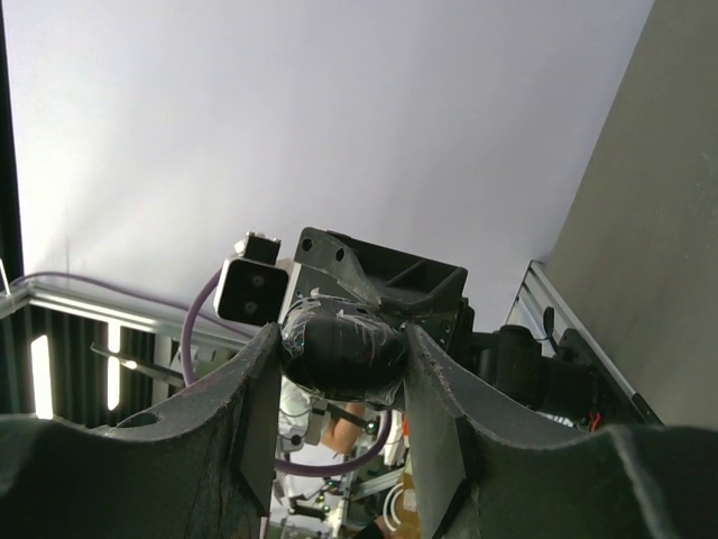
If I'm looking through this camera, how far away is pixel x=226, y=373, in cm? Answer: ~9.8 cm
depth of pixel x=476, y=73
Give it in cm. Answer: ~64.6 cm
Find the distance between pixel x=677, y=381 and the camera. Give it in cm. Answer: ~37.8 cm
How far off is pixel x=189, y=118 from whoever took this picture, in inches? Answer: ~27.4 in
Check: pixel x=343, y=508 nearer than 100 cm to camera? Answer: Nope
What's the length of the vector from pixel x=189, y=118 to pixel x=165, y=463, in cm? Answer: ~74.6 cm
